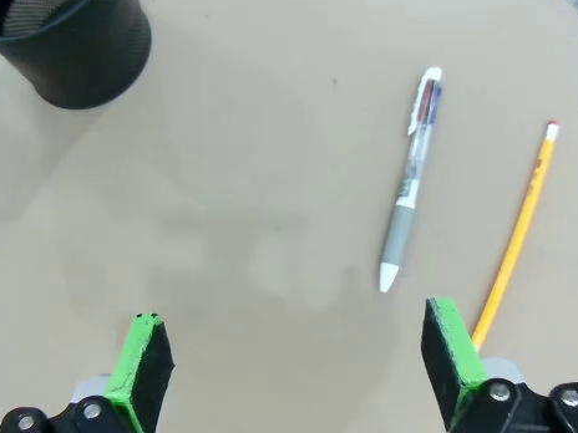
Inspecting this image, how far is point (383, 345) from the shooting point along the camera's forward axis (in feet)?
0.836

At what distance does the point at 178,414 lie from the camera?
9.26 inches

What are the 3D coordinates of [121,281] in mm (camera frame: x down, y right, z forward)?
(36, -93, 237)

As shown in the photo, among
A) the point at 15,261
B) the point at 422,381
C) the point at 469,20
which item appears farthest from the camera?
the point at 469,20

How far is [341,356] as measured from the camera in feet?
0.823

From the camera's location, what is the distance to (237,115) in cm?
25.3

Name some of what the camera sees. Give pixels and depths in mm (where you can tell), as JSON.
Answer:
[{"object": "orange pencil", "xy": [517, 232], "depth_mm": 269}, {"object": "silvery-grey pen", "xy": [410, 178], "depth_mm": 262}, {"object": "holder", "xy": [57, 6]}]

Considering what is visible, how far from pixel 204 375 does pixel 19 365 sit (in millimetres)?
113

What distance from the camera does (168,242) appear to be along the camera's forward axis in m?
0.242

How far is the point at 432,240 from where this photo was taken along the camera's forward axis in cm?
26.4

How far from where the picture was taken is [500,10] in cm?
28.7

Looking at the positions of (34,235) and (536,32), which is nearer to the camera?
(34,235)

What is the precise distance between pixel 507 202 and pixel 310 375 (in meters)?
0.167

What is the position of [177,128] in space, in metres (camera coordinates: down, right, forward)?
(-0.050, -0.063, 0.248)

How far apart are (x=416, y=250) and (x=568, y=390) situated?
7.06 inches

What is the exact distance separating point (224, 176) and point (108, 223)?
0.070 meters

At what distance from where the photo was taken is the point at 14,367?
0.223 metres

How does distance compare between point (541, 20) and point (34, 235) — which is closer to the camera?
point (34, 235)
